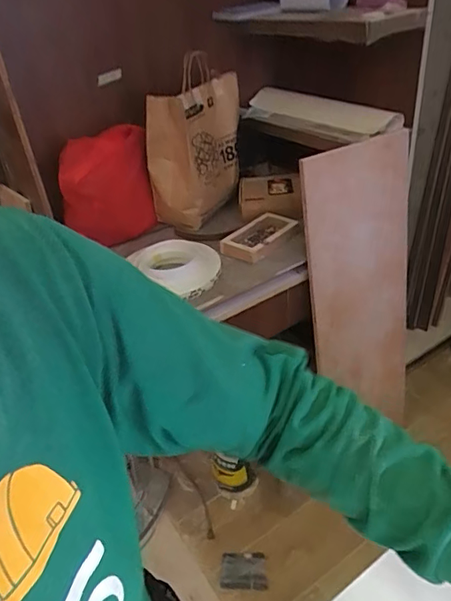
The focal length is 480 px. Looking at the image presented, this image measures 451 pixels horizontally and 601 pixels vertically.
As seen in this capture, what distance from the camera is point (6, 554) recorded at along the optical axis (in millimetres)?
217

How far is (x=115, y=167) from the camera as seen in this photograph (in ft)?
4.584

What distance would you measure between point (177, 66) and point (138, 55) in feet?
0.449

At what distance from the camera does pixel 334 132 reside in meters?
1.431

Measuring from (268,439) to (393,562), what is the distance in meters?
0.245

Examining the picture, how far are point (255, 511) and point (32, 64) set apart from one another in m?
1.625

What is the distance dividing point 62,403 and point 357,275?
4.234 ft

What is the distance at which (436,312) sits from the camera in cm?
215.2

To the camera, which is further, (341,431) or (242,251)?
(242,251)

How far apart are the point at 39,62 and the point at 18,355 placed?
1.582m

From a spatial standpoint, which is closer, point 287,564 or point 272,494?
point 287,564

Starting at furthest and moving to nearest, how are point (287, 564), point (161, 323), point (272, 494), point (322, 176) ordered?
point (272, 494) > point (287, 564) > point (322, 176) > point (161, 323)

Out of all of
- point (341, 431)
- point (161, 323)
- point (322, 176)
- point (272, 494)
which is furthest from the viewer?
point (272, 494)

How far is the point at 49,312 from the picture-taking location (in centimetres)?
26.0

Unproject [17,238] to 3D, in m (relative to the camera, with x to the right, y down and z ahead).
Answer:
(-0.115, -0.034, 0.264)

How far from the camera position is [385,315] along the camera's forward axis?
1511 millimetres

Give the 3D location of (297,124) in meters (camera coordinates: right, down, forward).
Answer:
(0.228, -0.554, 1.505)

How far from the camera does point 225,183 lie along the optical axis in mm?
1493

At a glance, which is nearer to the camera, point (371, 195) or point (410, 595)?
point (410, 595)

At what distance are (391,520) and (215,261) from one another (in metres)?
1.049

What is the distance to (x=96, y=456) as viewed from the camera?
0.916 feet

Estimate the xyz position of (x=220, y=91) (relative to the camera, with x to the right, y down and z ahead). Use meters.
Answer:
(-0.015, -0.628, 1.436)

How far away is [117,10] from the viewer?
4.389 feet
